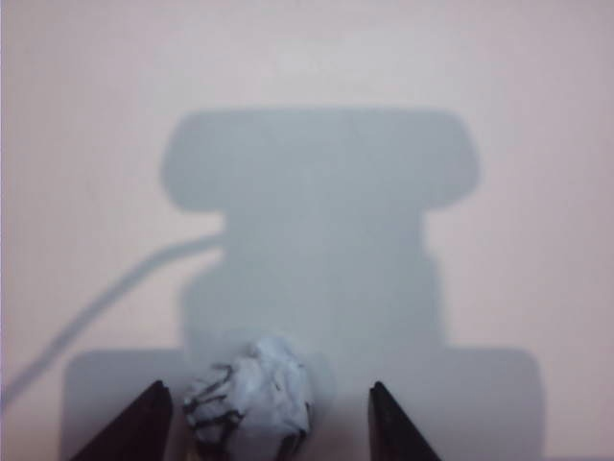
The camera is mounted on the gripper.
The distance from the camera to the spot at pixel (462, 352) is 0.118 meters.
The camera is separated from the spot at pixel (241, 309) by 0.117 meters.
Along the camera's viewing axis, the spot at pixel (145, 283) is 0.116 meters out.
Looking through the camera, the spot at pixel (2, 256) is about 0.115 meters away.
A string stretched from the spot at pixel (311, 388) to the spot at pixel (241, 309) would measure 0.028 meters.
